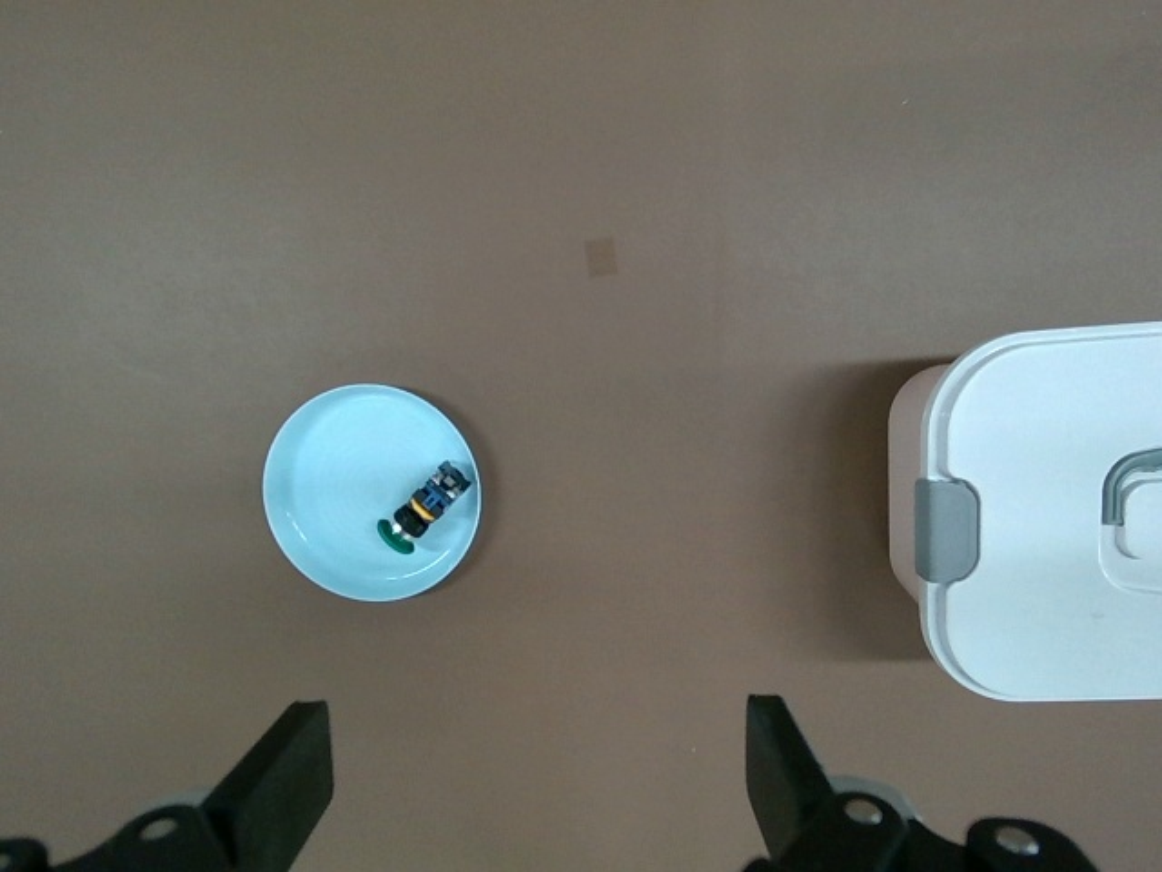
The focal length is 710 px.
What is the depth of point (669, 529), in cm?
59.7
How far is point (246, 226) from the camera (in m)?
0.581
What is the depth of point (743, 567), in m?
0.598
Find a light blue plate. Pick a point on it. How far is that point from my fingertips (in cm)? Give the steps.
Where the fingertips would meet: pixel (543, 710), depth ~ 16.4 cm
Light blue plate: pixel (349, 458), depth ~ 59.9 cm
Ahead = object depth - fingertip depth = 59.9 - 16.4 = 43.5 cm
Right of the fingertips ~ -19.2 cm
Down from the fingertips ~ -5.0 cm
Straight-line distance = sqrt(ahead**2 + right**2 + down**2) = sqrt(43.5**2 + (-19.2)**2 + (-5.0)**2) = 47.8 cm
